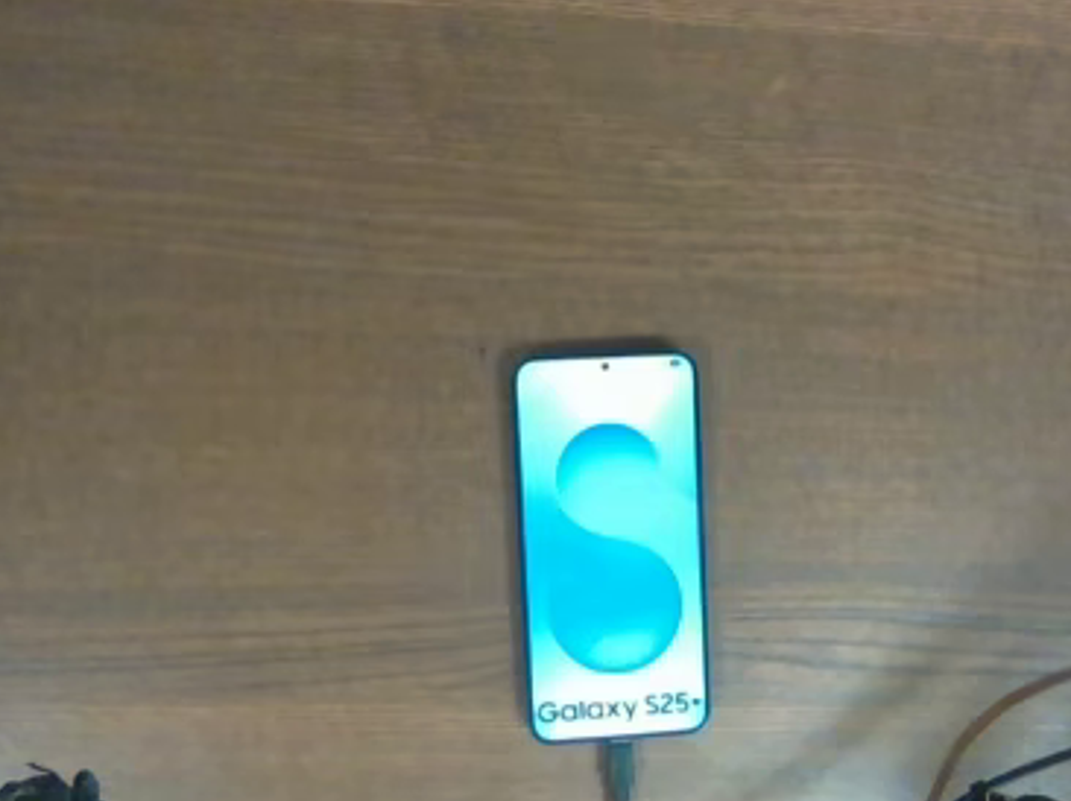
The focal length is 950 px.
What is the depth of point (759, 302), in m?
0.399
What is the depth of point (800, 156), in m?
0.397
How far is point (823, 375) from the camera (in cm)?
40.4
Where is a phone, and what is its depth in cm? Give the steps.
Position in the image: (610, 513)
Edge pixels: (604, 353), (619, 739)
Size in pixels = √((619 - 604)² + (739 - 353)²) = 386 px
Actual size ≈ 15.9 cm
Depth = focal length × actual size / size in pixels = 950 × 15.9 / 386 = 39.1 cm
